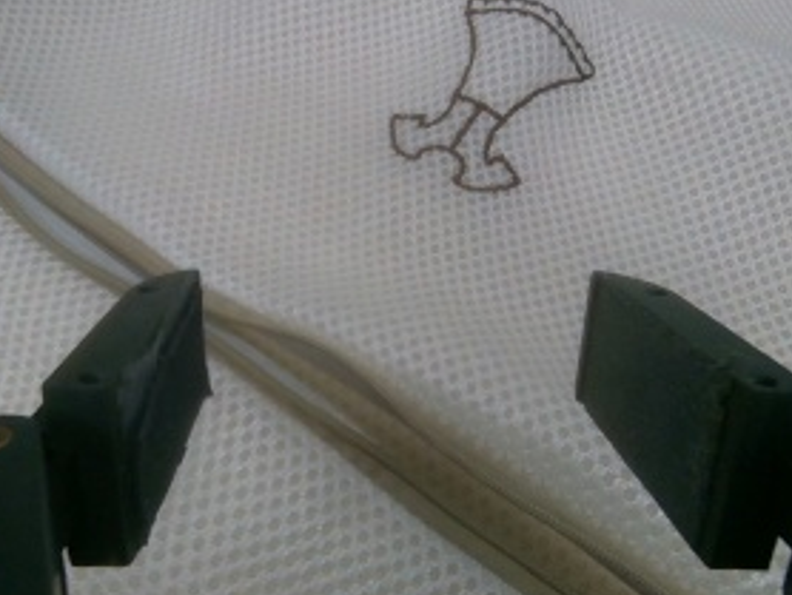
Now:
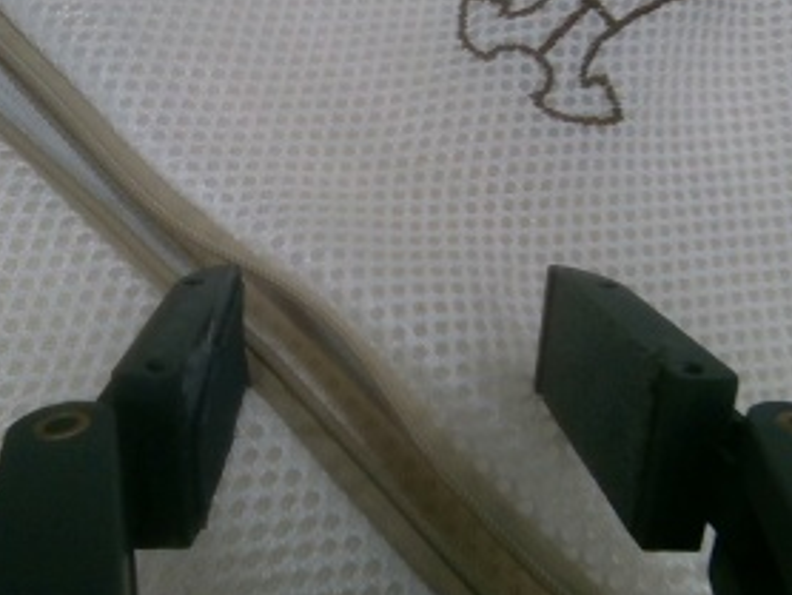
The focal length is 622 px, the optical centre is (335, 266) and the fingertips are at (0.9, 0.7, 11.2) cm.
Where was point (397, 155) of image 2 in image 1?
[363, 237]
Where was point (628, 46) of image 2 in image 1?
[514, 132]
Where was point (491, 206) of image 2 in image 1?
[437, 260]
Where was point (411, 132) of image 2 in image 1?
[370, 220]
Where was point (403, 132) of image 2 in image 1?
[364, 221]
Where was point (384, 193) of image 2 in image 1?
[359, 265]
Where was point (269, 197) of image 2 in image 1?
[265, 275]
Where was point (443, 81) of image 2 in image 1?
[386, 180]
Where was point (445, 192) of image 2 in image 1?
[402, 256]
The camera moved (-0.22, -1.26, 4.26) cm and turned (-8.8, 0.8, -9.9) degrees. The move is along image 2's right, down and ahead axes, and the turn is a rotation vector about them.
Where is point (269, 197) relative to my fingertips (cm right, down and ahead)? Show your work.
In image 1: (265, 275)
Lens distortion: small
Corrected for the turn = (265, 275) rotated by (8.8, -0.8, 9.9) degrees = (263, 166)
Disparity in y = 166 − 197 = -31 px
Pixels from centre = 166 − 266 = -100 px
Depth = (focal length × move down − pixels from centre × move ahead) / disparity = (622 × (-1.26) − (-100) × 4.26) / (-31) = (-783.72 − (-426)) / (-31) = -357.72 / (-31) = 11.5 cm
Right of the camera = (x − centre x) × depth / focal length = (269 − 335) × 11.5 / 622 = -1.2 cm
Down from the camera = (y − centre y) × depth / focal length = (197 − 266) × 11.5 / 622 = -1.3 cm
Offset = (right, down, depth) − fingertips = (-1.2, -1.3, 11.5) − (0.9, 0.7, 11.2) = (-2.1, -2.0, 0.3) cm
Is that point where the fingertips would close? maybe
